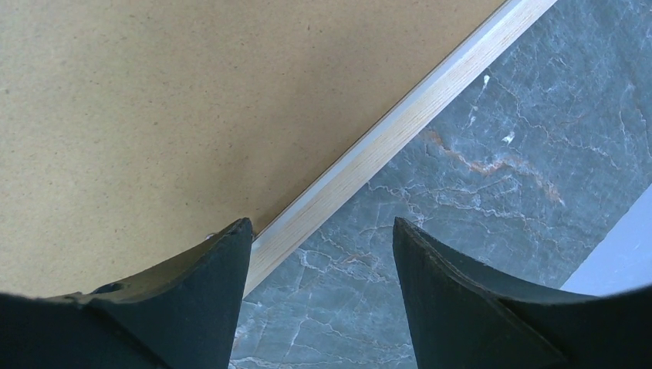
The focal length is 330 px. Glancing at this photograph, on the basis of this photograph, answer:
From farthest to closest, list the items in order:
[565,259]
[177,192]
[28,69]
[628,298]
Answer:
[565,259]
[177,192]
[28,69]
[628,298]

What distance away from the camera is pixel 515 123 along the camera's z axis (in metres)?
0.225

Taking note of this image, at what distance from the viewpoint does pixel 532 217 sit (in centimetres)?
26.4

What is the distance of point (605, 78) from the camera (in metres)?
0.247

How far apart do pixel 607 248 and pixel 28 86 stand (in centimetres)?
44.8

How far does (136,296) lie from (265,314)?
141mm

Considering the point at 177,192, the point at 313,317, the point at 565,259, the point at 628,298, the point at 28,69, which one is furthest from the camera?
the point at 565,259

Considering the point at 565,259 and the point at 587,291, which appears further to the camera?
the point at 587,291

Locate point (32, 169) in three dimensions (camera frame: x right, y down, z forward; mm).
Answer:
(-108, -6, 121)

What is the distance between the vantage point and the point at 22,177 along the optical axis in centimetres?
12.1

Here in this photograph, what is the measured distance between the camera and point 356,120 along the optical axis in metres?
0.167

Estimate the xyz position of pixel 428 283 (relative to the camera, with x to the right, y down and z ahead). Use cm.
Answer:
(3.0, 2.9, 9.8)

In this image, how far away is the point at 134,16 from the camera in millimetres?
119

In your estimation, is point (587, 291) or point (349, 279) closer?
point (349, 279)

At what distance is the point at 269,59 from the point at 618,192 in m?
0.339

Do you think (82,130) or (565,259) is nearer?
(82,130)

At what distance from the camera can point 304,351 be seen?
0.214 metres

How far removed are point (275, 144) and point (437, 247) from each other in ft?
0.281

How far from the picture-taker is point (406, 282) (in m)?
0.125

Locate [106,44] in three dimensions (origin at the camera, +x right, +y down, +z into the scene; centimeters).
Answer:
(-7.9, -5.0, 11.8)

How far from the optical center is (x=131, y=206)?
0.138 m

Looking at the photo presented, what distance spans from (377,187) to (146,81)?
0.128 metres

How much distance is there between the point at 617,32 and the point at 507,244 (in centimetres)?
17.0
